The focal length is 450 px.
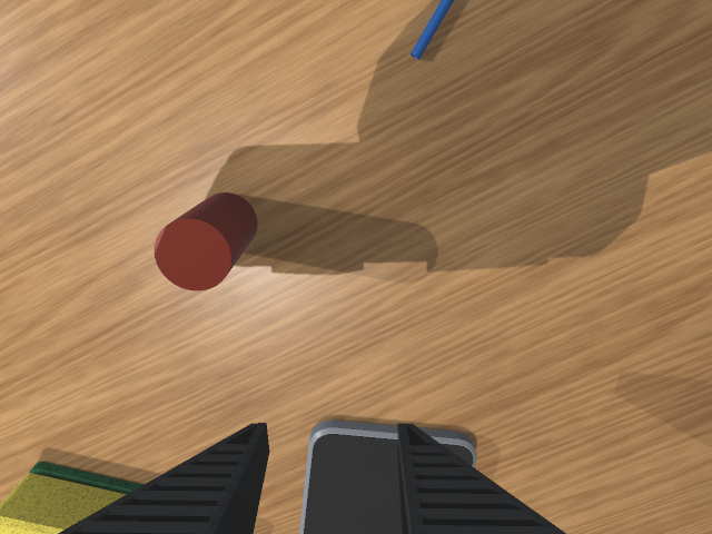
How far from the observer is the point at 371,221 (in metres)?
0.172

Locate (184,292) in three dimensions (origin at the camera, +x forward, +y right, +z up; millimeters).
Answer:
(181, -69, -10)

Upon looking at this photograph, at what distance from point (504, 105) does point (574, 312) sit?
89mm

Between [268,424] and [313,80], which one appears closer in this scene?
[313,80]

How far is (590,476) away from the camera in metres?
0.216

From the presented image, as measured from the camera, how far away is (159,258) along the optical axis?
134 mm

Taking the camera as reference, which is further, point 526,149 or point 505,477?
point 505,477

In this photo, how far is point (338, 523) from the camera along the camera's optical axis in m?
0.214

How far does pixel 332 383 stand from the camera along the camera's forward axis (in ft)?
0.645

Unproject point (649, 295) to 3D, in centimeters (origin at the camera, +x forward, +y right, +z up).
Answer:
(18.4, 12.0, -1.2)

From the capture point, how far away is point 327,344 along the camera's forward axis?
190 mm

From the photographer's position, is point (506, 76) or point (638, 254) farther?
point (638, 254)

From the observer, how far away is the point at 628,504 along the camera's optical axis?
0.223 metres

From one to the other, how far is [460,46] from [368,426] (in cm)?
15.6

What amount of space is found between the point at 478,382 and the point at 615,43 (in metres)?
0.138

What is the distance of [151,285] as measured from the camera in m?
0.180

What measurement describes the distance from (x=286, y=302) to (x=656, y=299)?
152mm
